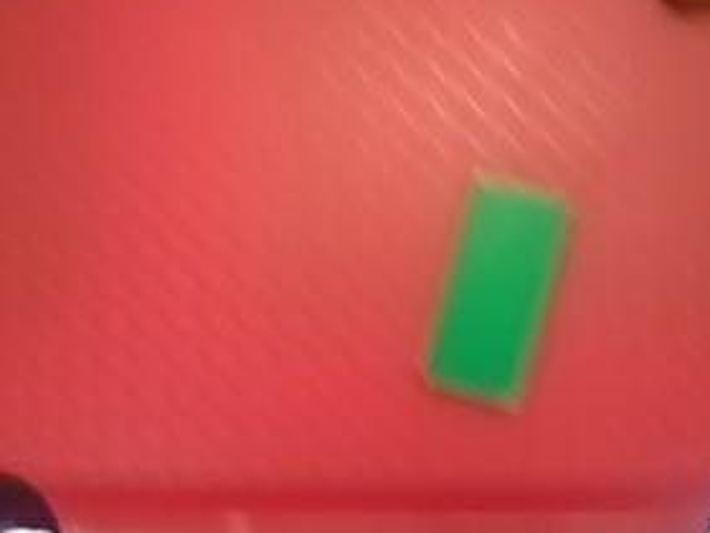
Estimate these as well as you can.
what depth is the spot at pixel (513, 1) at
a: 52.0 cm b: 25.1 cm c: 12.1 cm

b: 25.1 cm

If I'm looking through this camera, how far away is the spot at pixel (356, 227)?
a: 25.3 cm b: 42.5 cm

a: 25.3 cm

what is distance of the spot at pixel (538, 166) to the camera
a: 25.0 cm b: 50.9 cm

a: 25.0 cm

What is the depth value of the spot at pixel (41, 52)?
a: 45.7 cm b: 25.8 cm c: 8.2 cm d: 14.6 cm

b: 25.8 cm

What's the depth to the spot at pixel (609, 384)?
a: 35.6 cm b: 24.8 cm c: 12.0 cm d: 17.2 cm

b: 24.8 cm

